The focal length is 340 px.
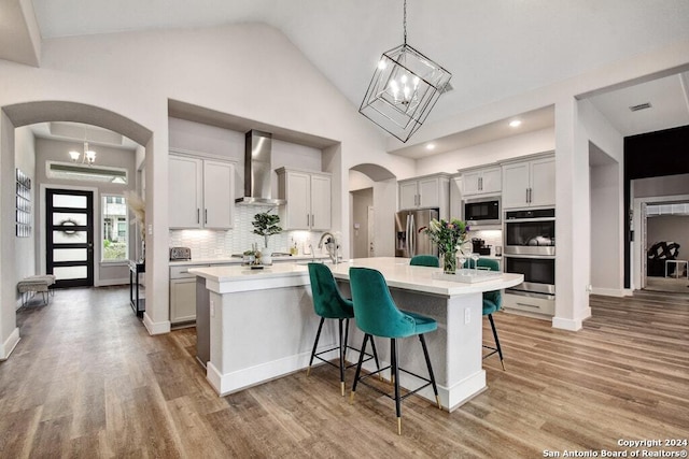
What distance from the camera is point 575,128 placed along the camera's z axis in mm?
4371

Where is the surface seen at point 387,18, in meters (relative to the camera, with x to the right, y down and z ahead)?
(0.58, -2.86, 4.58)

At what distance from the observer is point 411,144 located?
6.46 metres

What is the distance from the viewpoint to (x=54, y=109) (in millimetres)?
3762

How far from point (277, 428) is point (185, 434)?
1.80 ft

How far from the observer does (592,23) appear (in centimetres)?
368

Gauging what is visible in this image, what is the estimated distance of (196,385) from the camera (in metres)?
2.75

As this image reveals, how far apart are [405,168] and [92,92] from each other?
17.8ft

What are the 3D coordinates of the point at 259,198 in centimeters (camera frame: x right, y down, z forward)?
(-137, -51, 547)

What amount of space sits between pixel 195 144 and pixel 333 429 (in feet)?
15.2

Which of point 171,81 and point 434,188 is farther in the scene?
point 434,188

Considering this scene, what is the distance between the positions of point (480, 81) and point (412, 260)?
297 centimetres

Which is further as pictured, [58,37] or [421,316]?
[58,37]

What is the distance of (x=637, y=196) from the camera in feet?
24.9

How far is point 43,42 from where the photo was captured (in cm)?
352

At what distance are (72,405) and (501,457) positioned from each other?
2.87 metres

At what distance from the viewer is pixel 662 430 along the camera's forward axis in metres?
2.10

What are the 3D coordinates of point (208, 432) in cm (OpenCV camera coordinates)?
(-84, 125, 208)

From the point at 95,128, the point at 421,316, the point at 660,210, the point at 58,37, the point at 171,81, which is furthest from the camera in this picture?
the point at 660,210

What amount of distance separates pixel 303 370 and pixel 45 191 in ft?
27.0

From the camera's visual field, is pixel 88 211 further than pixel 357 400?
Yes

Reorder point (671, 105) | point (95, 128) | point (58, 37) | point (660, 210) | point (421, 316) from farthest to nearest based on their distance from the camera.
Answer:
point (660, 210)
point (95, 128)
point (671, 105)
point (58, 37)
point (421, 316)

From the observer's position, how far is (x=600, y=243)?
7102 mm
